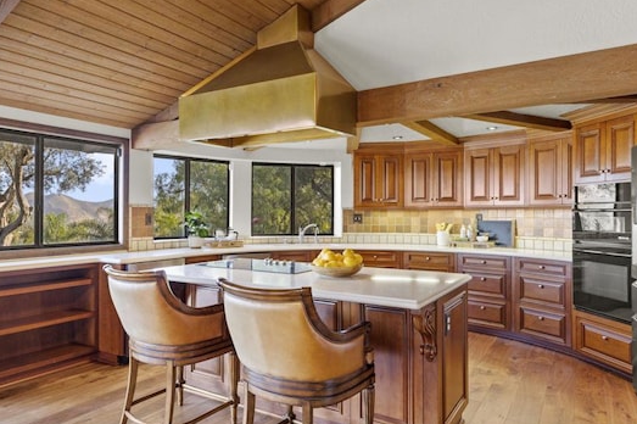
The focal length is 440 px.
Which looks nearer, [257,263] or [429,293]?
[429,293]

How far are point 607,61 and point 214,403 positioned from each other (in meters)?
3.25

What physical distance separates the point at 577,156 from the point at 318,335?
346 centimetres

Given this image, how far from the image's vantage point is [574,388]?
3.34 m

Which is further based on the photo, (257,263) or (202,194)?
(202,194)

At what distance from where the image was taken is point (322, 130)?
2813mm

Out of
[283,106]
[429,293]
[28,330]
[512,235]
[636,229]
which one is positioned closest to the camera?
[429,293]

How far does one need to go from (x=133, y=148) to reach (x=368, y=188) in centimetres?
289

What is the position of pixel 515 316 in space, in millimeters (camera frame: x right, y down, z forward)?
(2019, 1066, 4556)

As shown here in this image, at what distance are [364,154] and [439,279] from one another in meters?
3.37

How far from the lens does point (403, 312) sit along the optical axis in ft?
7.73

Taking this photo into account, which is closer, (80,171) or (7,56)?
(7,56)

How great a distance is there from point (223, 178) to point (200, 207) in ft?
1.63

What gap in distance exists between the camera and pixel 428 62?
3.10 metres

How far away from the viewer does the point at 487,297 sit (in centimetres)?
476

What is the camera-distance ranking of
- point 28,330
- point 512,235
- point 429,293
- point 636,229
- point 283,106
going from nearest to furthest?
point 429,293
point 283,106
point 636,229
point 28,330
point 512,235

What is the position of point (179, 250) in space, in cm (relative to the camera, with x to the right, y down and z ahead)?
(-145, 40, 460)

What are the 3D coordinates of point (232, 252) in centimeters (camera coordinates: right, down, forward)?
(-93, 44, 471)

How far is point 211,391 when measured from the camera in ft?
10.2

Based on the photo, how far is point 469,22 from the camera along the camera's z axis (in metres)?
2.84

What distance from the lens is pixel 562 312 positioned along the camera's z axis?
4.19m

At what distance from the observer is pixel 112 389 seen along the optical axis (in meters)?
3.28

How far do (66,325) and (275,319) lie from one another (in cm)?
316
